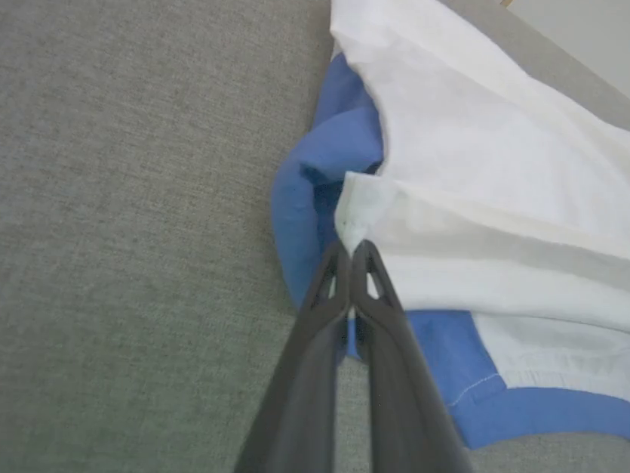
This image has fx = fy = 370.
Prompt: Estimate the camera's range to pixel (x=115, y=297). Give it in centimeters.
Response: 11.9 centimetres.

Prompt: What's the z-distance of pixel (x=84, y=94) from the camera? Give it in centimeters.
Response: 13.4 centimetres.

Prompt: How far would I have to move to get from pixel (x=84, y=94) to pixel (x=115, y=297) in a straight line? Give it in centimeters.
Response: 7.4 centimetres.

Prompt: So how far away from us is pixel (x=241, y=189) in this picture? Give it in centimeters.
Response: 14.5 centimetres.

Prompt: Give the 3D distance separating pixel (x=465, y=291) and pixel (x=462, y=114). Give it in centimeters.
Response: 9.5 centimetres.

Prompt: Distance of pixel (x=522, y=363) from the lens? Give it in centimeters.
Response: 18.6 centimetres.

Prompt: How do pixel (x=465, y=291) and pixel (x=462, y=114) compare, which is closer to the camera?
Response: Pixel (x=465, y=291).

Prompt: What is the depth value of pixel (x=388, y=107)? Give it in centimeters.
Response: 16.8 centimetres.

